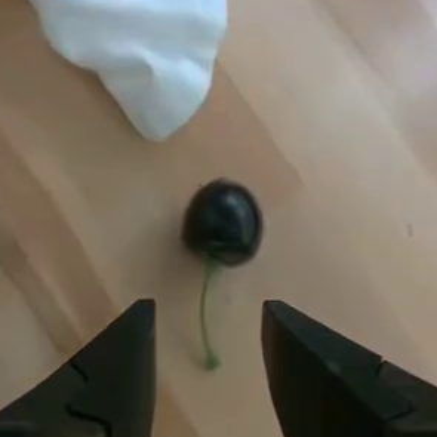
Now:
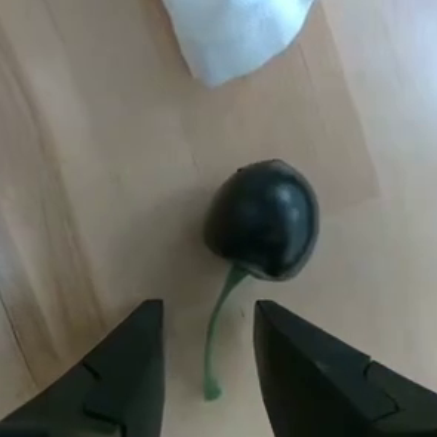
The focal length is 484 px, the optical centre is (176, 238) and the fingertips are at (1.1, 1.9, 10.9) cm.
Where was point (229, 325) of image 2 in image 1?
[216, 307]
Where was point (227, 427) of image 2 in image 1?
[230, 388]
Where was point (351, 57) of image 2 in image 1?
[253, 95]
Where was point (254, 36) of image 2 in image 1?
[178, 101]
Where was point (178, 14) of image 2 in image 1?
[122, 100]
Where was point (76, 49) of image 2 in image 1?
[59, 141]
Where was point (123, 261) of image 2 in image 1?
[127, 273]
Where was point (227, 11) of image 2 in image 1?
[154, 89]
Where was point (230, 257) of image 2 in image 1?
[204, 248]
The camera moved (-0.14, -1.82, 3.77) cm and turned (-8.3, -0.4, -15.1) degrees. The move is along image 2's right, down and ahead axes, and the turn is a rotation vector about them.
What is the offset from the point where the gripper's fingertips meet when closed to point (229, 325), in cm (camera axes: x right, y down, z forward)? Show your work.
Match in image 1: (216, 307)
Lens distortion: small
Without the rotation = (216, 307) rotated by (8.3, 0.4, 15.1) degrees = (209, 246)
Disparity in y = 246 - 325 = -79 px
Pixels from centre = 246 - 238 = 8 px
Depth = (focal length · move down - pixels from centre · move ahead) / disparity = (484 · (-1.82) - 8 · 3.77) / (-79) = (-880.88 - 30.16) / (-79) = -911.04 / (-79) = 11.5 cm
Right of the camera = (x - centre x) · depth / focal length = (229 - 176) · 11.5 / 484 = 1.3 cm
Down from the camera = (y - centre y) · depth / focal length = (325 - 238) · 11.5 / 484 = 2.1 cm
From the fingertips = (right, down, depth) - fingertips = (1.3, 2.1, 11.5) - (1.1, 1.9, 10.9) = (0.2, 0.2, 0.6) cm
Between the fingers? yes
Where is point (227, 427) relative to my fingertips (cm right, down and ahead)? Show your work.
Match in image 1: (230, 388)
Lens distortion: small
Without the rotation = (230, 388) rotated by (8.3, 0.4, 15.1) degrees = (201, 324)
Disparity in y = 324 - 427 = -103 px
Pixels from centre = 324 - 238 = 86 px
Depth = (focal length · move down - pixels from centre · move ahead) / disparity = (484 · (-1.82) - 86 · 3.77) / (-103) = (-880.88 - 324.22) / (-103) = -1205.1 / (-103) = 11.7 cm
Right of the camera = (x - centre x) · depth / focal length = (227 - 176) · 11.7 / 484 = 1.2 cm
Down from the camera = (y - centre y) · depth / focal length = (427 - 238) · 11.7 / 484 = 4.6 cm
From the fingertips = (right, down, depth) - fingertips = (1.2, 4.6, 11.7) - (1.1, 1.9, 10.9) = (0.1, 2.7, 0.8) cm
Between the fingers? no
